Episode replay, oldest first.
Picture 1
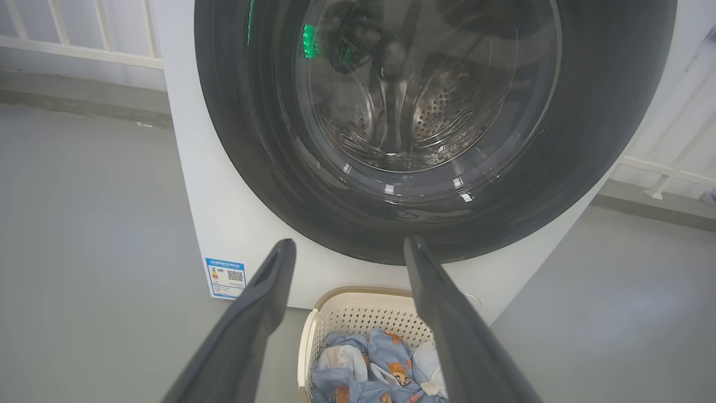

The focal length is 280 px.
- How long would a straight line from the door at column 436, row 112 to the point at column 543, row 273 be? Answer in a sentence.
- The distance is about 673 mm.
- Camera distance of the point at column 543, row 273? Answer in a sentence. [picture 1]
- The point at column 543, row 273 sits about 769 mm away.
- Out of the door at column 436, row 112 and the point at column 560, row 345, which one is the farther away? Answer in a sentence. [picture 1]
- The point at column 560, row 345 is more distant.
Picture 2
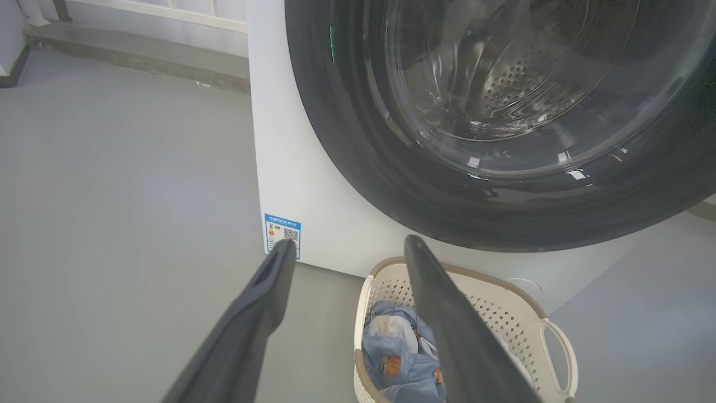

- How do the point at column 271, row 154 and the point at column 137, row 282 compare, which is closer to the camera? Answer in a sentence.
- The closer one is the point at column 271, row 154.
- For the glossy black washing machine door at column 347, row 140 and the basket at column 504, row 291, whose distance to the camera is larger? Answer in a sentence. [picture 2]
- The basket is further away.
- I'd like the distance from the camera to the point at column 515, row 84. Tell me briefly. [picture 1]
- Looks like 320 mm.
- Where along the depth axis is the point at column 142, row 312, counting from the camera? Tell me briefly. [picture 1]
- Around 497 mm.
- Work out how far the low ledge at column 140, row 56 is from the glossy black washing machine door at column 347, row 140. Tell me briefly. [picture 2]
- 1149 mm
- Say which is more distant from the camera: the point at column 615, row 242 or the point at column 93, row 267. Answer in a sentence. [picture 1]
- That would be the point at column 615, row 242.
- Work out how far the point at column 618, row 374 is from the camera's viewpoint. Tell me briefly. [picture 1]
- Maybe 547 mm.
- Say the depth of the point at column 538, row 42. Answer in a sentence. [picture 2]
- That's 292 mm.
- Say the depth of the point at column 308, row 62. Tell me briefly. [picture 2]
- Estimated at 275 mm.
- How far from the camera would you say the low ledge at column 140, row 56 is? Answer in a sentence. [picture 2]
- That's 1005 mm.
